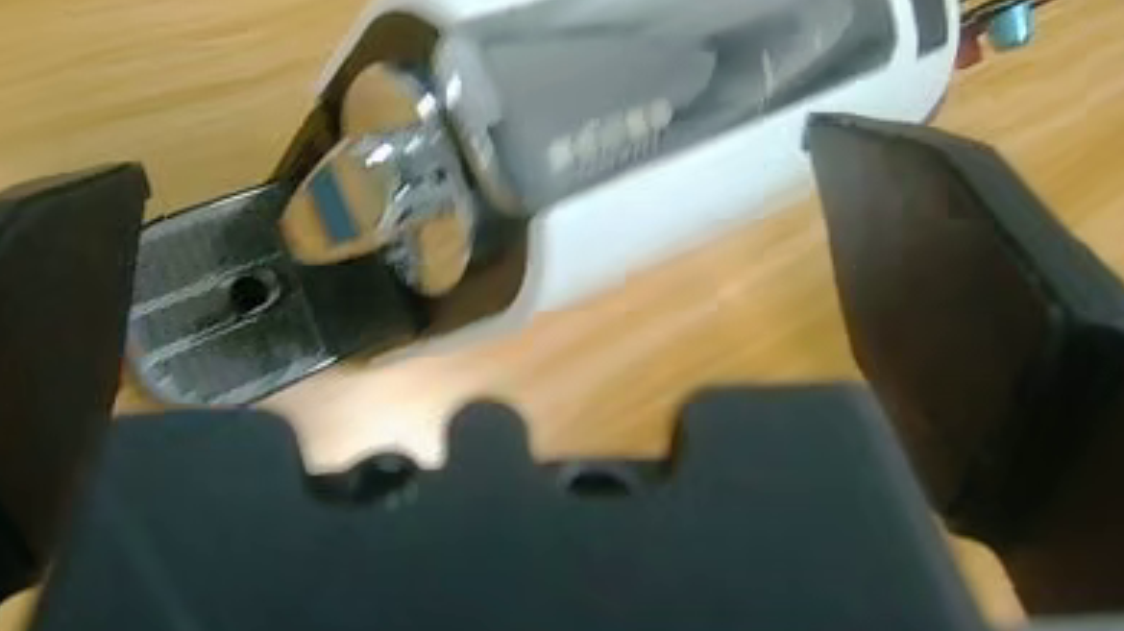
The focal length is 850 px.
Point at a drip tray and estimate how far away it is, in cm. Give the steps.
Position in the image: (232, 318)
Edge pixels: (224, 197), (286, 383)
Apparent size = √((286 - 224)² + (383 - 197)²) = 196 px
Physical size ≈ 8.2 cm
Distance = focal length · physical size / apparent size = 850 · 8.2 / 196 = 35.6 cm
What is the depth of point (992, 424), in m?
0.081
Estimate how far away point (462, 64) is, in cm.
21.0
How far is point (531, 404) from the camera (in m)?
0.431
